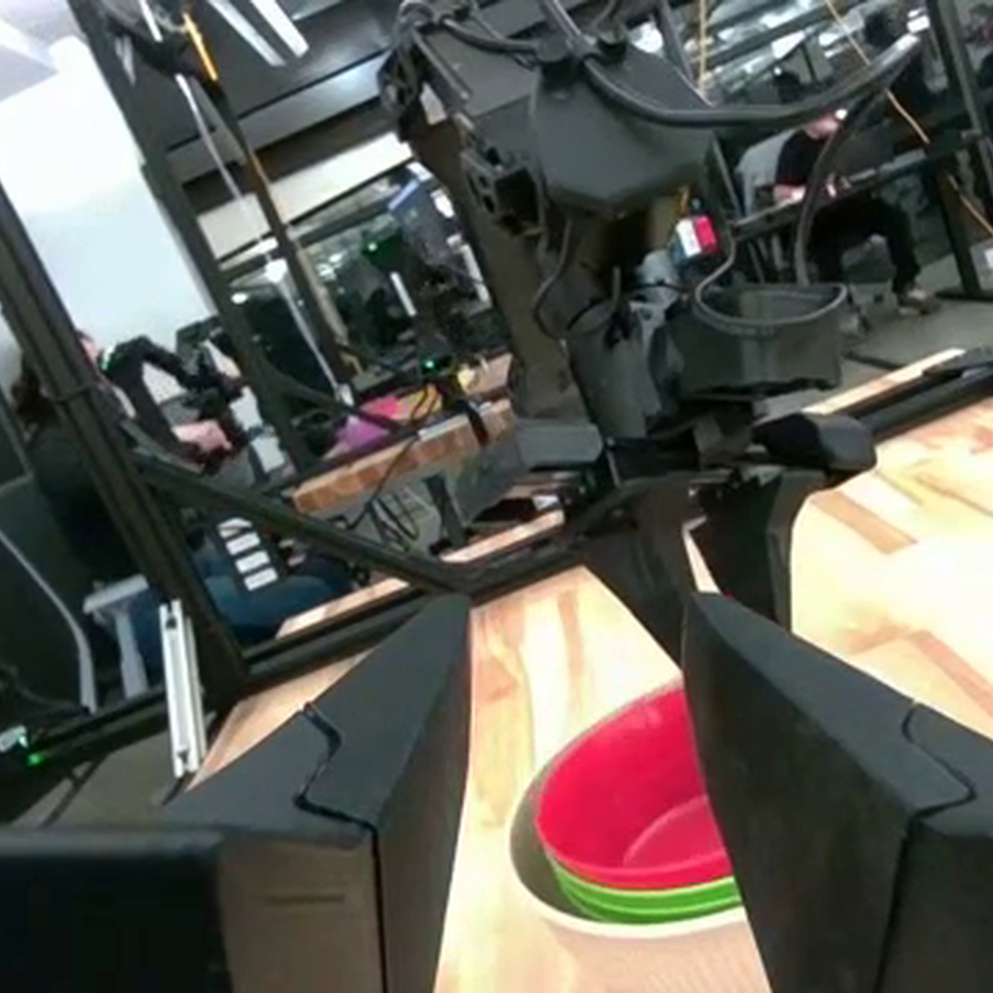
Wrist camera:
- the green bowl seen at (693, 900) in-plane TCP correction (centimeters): right: 4.0, down: 13.7
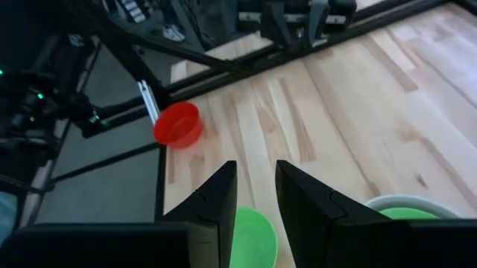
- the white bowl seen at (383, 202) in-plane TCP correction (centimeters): right: 17.3, down: 13.3
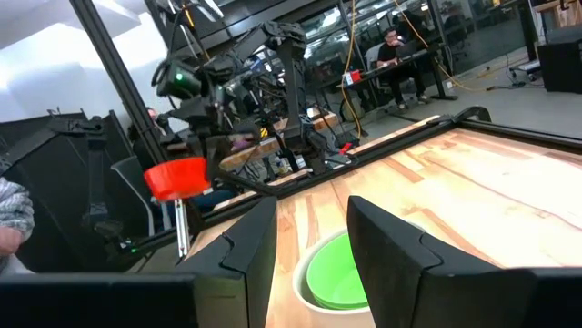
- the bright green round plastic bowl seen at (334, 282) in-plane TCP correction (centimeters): right: 4.0, down: 19.0
